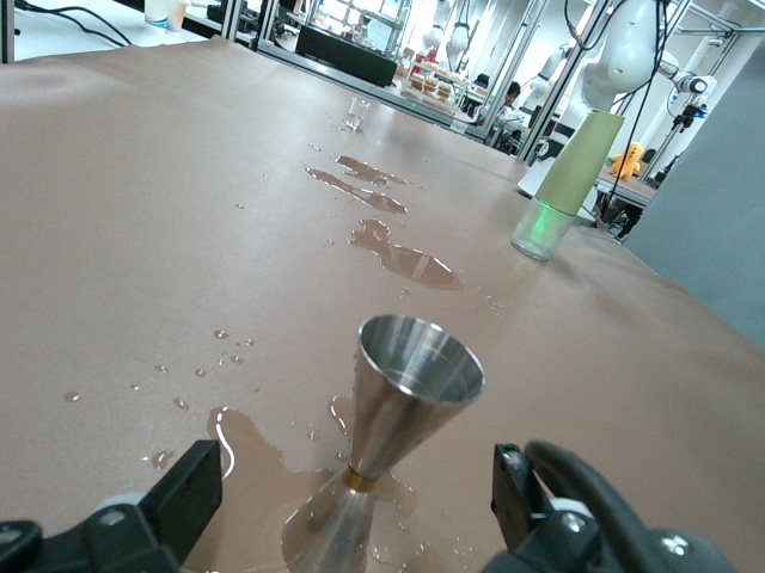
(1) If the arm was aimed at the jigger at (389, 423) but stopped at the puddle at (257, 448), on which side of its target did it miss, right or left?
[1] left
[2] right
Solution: [1] left
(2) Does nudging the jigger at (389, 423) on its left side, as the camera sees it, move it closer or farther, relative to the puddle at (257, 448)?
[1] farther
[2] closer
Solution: [1] farther
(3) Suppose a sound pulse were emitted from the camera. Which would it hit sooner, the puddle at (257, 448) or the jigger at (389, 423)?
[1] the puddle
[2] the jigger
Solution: [2] the jigger
